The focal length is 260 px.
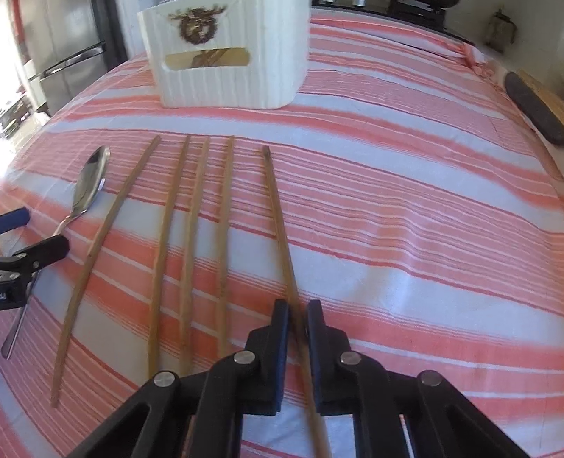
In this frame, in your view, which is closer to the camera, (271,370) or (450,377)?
(271,370)

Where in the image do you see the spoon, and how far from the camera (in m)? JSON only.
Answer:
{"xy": [88, 181], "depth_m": 0.171}

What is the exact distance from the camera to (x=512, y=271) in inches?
5.01

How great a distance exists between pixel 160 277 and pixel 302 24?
254 millimetres

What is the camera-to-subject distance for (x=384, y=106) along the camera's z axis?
0.241 meters

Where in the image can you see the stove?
[417,13]

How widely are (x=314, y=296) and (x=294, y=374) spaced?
41mm

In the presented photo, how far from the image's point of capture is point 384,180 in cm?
17.7

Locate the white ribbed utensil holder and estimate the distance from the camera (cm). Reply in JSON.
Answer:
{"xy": [233, 58], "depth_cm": 19.7}

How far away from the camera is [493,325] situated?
0.109m

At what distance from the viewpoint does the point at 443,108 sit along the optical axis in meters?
0.248

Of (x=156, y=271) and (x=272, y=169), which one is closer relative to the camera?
(x=156, y=271)

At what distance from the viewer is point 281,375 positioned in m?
0.075

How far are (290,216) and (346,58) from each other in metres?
0.328

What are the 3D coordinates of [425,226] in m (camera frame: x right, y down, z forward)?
(0.094, -0.002, 0.152)

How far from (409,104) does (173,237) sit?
0.275 metres

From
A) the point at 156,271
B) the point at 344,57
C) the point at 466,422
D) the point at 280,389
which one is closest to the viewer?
the point at 466,422

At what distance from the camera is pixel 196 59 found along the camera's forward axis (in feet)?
0.663

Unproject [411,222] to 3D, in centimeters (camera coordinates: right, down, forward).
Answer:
(8.3, -0.5, 15.5)

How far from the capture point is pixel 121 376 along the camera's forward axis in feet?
0.335
